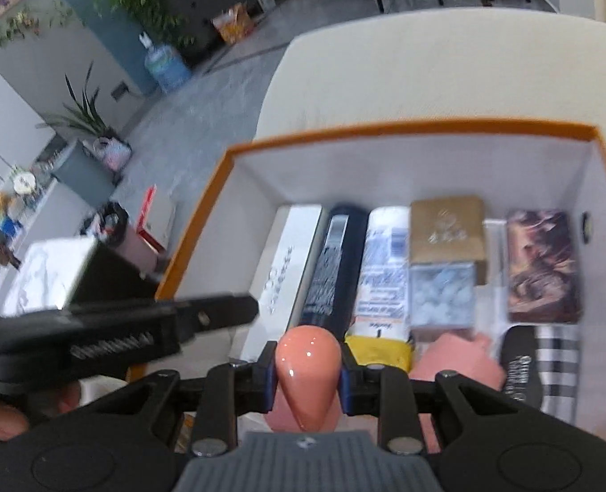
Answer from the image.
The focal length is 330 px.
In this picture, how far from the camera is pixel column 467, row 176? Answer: Pixel column 467, row 176 has a depth from the camera of 0.242 m.
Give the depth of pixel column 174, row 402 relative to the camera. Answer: The range from the camera to pixel column 174, row 402 is 0.073 m.
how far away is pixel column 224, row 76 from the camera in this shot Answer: From the lens, pixel column 224, row 76 is about 2.285 m away.
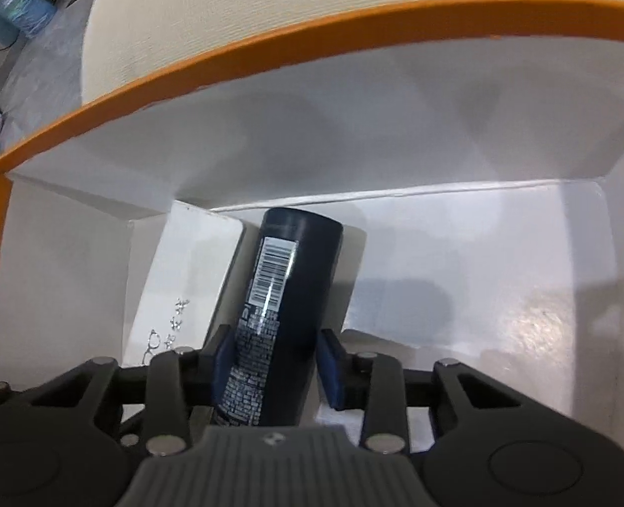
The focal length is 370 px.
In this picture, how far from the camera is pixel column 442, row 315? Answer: Pixel column 442, row 315 has a depth from the camera of 0.164 m.
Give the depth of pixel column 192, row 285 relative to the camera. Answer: The range from the camera to pixel column 192, row 285 is 0.171 m.
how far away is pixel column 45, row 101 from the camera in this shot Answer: From the lens, pixel column 45, row 101 is about 1.398 m away.
